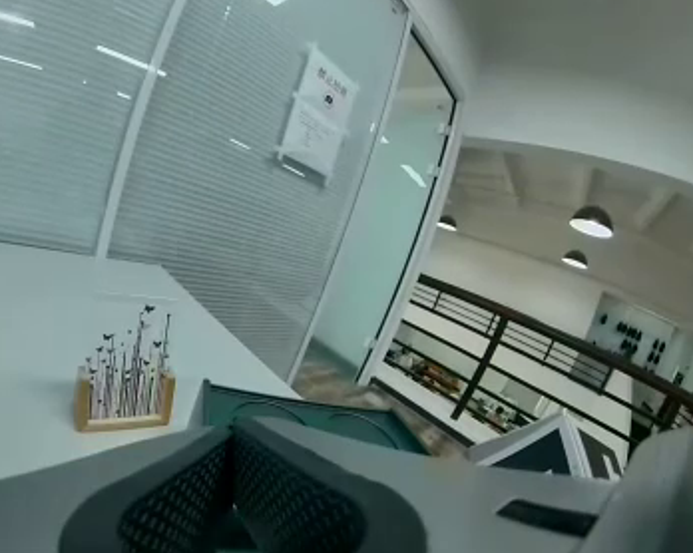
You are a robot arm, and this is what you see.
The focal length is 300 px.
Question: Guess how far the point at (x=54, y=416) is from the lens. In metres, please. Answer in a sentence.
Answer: Relative to the camera, the point at (x=54, y=416) sits at a depth of 0.19 m.

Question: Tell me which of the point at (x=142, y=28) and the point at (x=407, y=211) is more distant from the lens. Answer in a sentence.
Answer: Measured from the camera, the farther of the point at (x=142, y=28) and the point at (x=407, y=211) is the point at (x=407, y=211).

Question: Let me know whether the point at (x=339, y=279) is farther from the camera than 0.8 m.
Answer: Yes.

